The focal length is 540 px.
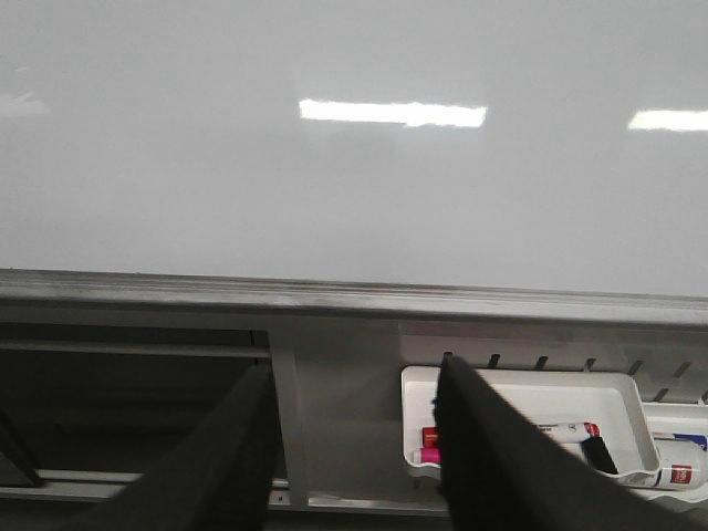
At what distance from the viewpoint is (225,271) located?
348 millimetres

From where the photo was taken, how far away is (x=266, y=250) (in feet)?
1.130

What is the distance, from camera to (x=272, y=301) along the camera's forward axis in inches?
13.74

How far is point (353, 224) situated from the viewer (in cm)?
33.9

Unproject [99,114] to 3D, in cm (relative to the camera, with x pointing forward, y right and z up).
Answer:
(32.5, -15.4, 8.3)

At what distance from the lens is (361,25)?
30.6 centimetres

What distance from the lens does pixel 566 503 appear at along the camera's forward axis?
65 millimetres

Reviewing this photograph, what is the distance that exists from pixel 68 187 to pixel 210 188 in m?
0.088

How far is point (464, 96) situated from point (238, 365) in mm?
295

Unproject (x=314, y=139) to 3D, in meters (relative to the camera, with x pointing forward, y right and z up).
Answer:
(0.325, -0.026, 0.068)

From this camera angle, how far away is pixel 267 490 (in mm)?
103

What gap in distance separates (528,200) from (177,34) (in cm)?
22.8

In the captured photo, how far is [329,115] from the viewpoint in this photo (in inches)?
12.64

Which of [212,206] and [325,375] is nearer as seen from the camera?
[212,206]

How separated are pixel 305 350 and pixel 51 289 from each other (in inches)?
7.46

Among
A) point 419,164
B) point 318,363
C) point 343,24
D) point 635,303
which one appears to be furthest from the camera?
point 318,363

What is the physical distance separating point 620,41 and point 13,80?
349 mm

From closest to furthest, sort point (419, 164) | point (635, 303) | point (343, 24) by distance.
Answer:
point (343, 24)
point (419, 164)
point (635, 303)

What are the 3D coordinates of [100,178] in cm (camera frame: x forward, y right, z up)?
(33.5, -15.8, 4.6)

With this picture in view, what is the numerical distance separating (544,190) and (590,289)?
0.073 metres

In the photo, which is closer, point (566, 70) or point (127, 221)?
point (566, 70)

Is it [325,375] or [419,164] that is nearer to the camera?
[419,164]

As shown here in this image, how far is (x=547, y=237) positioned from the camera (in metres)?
0.338
